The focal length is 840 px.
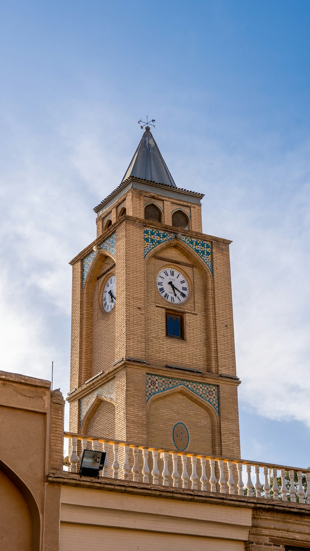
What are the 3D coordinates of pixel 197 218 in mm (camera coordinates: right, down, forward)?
(1176, -1586, 23266)

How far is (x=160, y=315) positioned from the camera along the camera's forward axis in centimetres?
2095

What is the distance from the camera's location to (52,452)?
38.6 feet

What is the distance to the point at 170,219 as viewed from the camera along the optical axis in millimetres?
22594

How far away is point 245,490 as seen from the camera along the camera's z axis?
73.2 ft

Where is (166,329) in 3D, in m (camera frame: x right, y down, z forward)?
(0.28, 1.34, 20.84)

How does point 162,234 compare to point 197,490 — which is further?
point 162,234

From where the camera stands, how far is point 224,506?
42.4 ft

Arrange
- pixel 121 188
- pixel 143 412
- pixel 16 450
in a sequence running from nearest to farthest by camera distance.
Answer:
pixel 16 450
pixel 143 412
pixel 121 188

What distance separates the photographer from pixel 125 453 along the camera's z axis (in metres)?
12.8

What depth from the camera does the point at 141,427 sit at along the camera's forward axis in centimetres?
1889

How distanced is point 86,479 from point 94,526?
698mm

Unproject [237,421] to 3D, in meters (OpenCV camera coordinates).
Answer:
(2.01, 3.56, 20.50)

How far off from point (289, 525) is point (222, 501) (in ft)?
4.43

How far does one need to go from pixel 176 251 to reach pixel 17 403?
11034 millimetres

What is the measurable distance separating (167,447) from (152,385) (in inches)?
58.0

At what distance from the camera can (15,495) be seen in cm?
1142

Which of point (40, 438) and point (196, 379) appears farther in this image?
point (196, 379)

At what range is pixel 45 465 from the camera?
11.6 metres

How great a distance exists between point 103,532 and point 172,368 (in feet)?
27.5

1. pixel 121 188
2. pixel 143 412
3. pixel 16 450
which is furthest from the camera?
pixel 121 188

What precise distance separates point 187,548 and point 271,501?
162 cm
